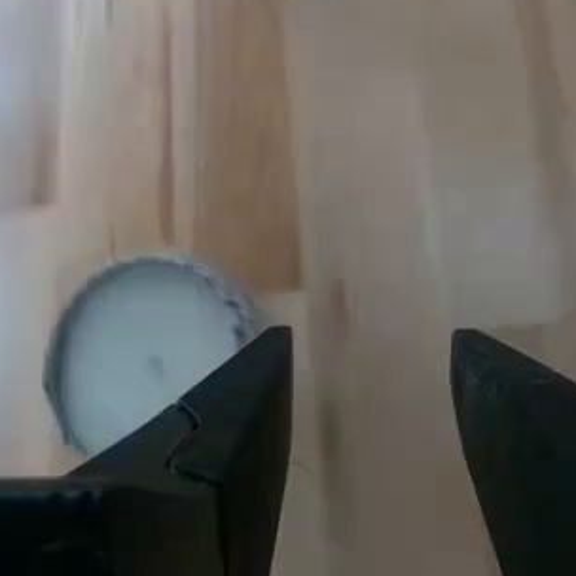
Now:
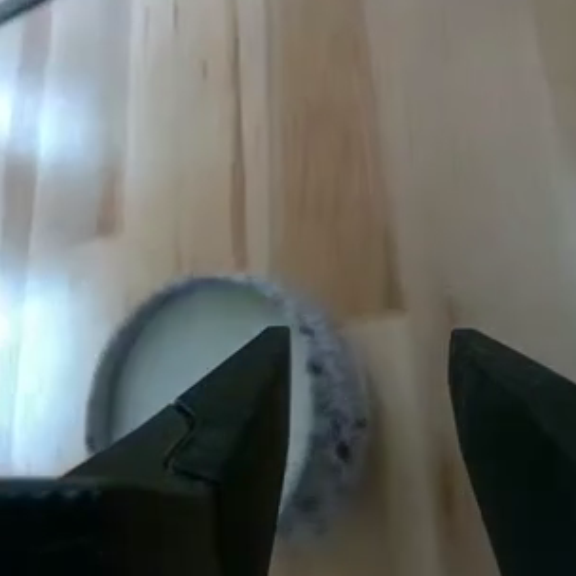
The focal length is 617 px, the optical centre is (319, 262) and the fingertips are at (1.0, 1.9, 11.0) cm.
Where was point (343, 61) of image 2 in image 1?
[264, 77]
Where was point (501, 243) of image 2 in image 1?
[379, 241]
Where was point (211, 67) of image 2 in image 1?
[143, 65]
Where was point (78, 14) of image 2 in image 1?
out of view
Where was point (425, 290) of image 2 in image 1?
[321, 274]
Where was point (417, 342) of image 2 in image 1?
[313, 314]
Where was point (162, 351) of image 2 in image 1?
[110, 317]
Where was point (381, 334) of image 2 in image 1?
[284, 306]
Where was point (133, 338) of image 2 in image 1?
[85, 305]
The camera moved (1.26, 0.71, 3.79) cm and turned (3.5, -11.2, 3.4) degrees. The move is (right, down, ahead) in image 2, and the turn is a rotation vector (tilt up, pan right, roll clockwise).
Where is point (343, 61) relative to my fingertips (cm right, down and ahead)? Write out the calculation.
Match in image 1: (264, 77)
Lens distortion: small
With the camera's turn undone = (264, 77) rotated by (-3.5, 11.2, -3.4) degrees = (375, 117)
Shift in y = 117 - 61 = 56 px
Pixels from centre = 117 - 262 = -145 px
Depth = (focal length * move down - pixels from centre * move ahead) / shift = (617 * 0.71 - (-145) * 3.79) / 56 = (438.07 - (-549.55)) / 56 = 987.62 / 56 = 17.6 cm
Right of the camera = (x - centre x) * depth / focal length = (343 - 319) * 17.6 / 617 = 0.7 cm
Down from the camera = (y - centre y) * depth / focal length = (61 - 262) * 17.6 / 617 = -5.7 cm
Offset = (right, down, depth) - fingertips = (0.7, -5.7, 17.6) - (1.0, 1.9, 11.0) = (-0.3, -7.6, 6.6) cm
Between the fingers? no
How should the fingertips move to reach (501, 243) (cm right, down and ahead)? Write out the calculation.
Match in image 1: (379, 241)
Lens distortion: small
With the camera's turn undone = (379, 241) rotated by (-3.5, 11.2, -3.4) degrees = (504, 271)
Shift in y = 271 - 243 = 28 px
Pixels from centre = 271 - 262 = 9 px
Depth = (focal length * move down - pixels from centre * move ahead) / shift = (617 * 0.71 - 9 * 3.79) / 28 = (438.07 - 34.11) / 28 = 403.96 / 28 = 14.4 cm
Right of the camera = (x - centre x) * depth / focal length = (501 - 319) * 14.4 / 617 = 4.2 cm
Down from the camera = (y - centre y) * depth / focal length = (243 - 262) * 14.4 / 617 = -0.4 cm
Offset = (right, down, depth) - fingertips = (4.2, -0.4, 14.4) - (1.0, 1.9, 11.0) = (3.2, -2.3, 3.4) cm
Between the fingers? no
